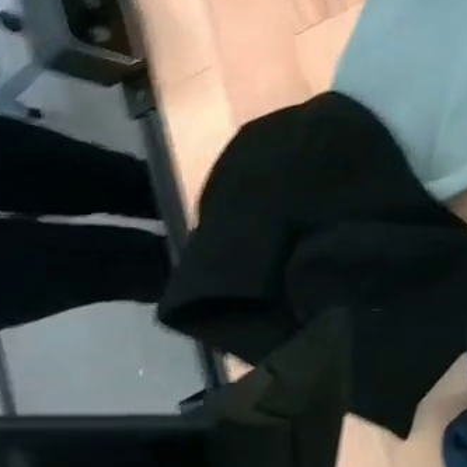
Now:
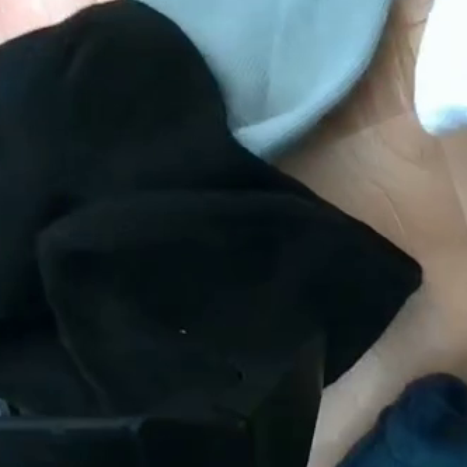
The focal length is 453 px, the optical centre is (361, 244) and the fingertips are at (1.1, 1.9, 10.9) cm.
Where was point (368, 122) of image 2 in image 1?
out of view
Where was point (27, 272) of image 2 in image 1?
[281, 272]
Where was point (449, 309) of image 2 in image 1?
out of view
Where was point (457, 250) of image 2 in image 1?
out of view
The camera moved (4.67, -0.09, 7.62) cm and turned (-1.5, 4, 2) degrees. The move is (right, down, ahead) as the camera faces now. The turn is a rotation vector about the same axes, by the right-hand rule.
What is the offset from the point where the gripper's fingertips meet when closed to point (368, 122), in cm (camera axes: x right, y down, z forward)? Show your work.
Same point in image 1: out of view, so can't triangulate
Depth: about 13.6 cm
Right of the camera = (x - centre x) * depth / focal length = (368 - 361) * 13.6 / 453 = 0.2 cm
Down from the camera = (y - centre y) * depth / focal length = (122 - 244) * 13.6 / 453 = -3.7 cm
Offset = (right, down, depth) - fingertips = (0.2, -3.7, 13.6) - (1.1, 1.9, 10.9) = (-0.9, -5.6, 2.7) cm
Would closing now pinch that exact spot? no
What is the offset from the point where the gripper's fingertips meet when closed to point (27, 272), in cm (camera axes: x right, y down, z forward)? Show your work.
Same point in image 1: (281, 272)
Lens distortion: small
With the camera's turn undone = (281, 272) rotated by (1.5, -4, -2) degrees = (249, 264)
Disparity in x = 249 - 27 = 222 px
Pixels from centre = 249 - 361 = -112 px
Depth = (focal length * move right - pixels from centre * move ahead) / disparity = (453 * 4.67 - (-112) * 7.62) / 222 = (2115.51 - (-853.44)) / 222 = 2968.95 / 222 = 13.4 cm
Right of the camera = (x - centre x) * depth / focal length = (27 - 361) * 13.4 / 453 = -9.9 cm
Down from the camera = (y - centre y) * depth / focal length = (272 - 244) * 13.4 / 453 = 0.8 cm
Offset = (right, down, depth) - fingertips = (-9.9, 0.8, 13.4) - (1.1, 1.9, 10.9) = (-11.0, -1.1, 2.5) cm
Would closing now pinch that exact spot? no
